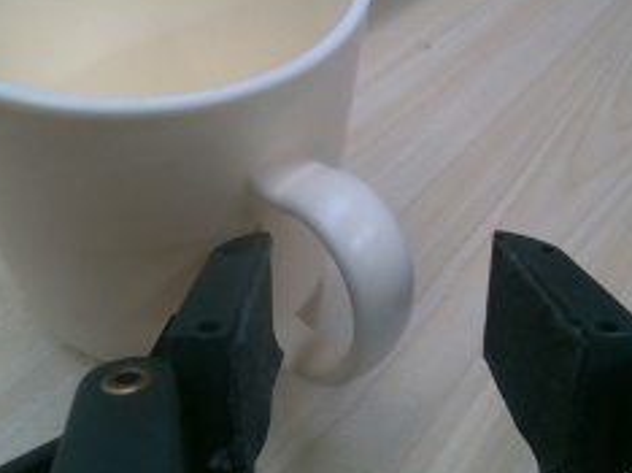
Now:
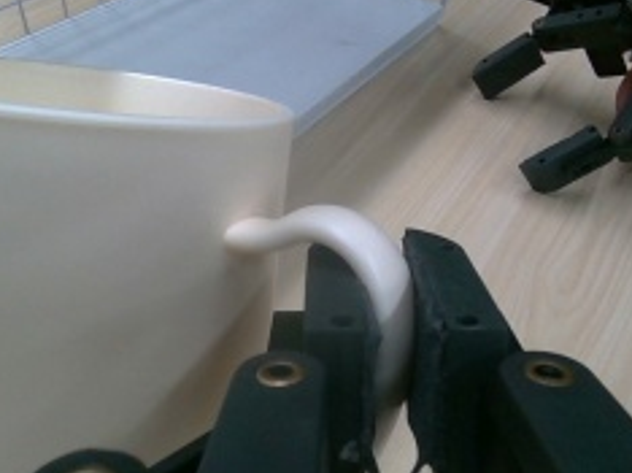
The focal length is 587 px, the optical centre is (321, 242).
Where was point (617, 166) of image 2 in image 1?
out of view
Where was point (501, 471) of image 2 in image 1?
on the gripper
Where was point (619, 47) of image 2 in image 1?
out of view
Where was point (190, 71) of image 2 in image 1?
out of view
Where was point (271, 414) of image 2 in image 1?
on the gripper
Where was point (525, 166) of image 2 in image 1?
out of view
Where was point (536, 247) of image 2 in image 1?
out of view
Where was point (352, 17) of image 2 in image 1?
out of view
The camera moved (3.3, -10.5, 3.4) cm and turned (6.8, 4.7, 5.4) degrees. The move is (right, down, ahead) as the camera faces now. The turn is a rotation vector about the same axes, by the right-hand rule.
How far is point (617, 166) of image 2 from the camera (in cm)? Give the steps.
In image 1: out of view, so can't triangulate
Depth by eye ≈ 32.9 cm
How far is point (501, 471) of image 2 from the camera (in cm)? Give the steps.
In image 1: it moves with the camera, so can't triangulate
Depth by eye ≈ 7.5 cm
